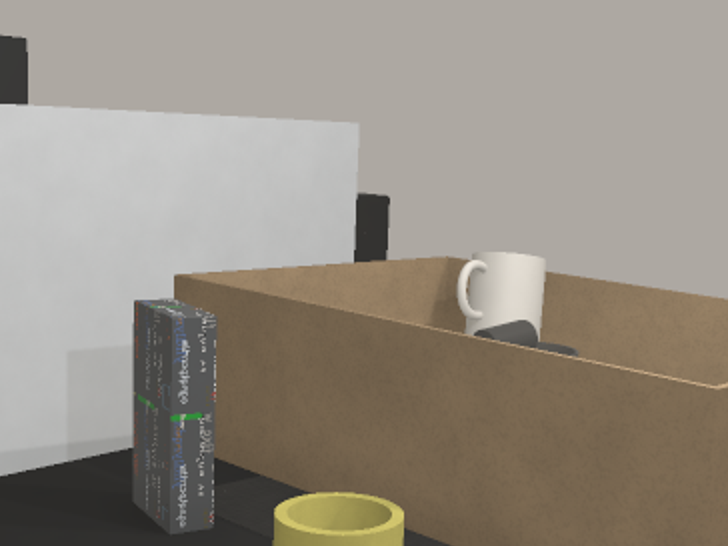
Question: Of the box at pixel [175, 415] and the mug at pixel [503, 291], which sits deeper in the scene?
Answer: mug

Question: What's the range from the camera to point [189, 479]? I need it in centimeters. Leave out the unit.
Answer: 91.4

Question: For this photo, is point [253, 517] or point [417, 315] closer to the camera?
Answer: point [253, 517]

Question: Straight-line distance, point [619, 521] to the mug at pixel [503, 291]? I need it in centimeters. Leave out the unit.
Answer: 46.1

